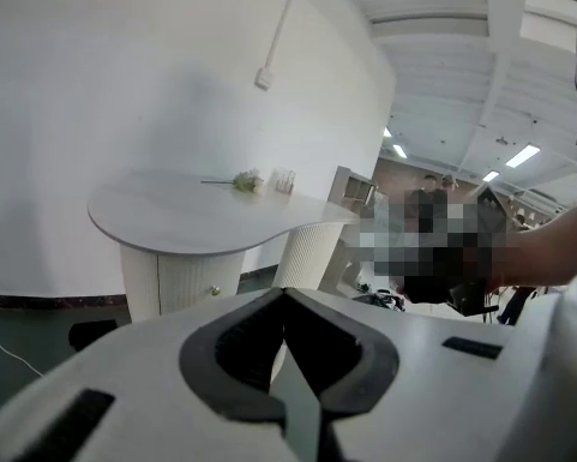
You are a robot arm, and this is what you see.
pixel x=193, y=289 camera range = 0.42 metres
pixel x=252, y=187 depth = 0.82 metres
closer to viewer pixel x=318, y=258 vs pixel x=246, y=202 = pixel x=246, y=202
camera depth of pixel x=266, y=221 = 0.54 metres
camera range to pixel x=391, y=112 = 3.06 metres
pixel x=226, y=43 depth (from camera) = 0.54 metres
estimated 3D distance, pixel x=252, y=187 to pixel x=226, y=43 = 0.72 metres
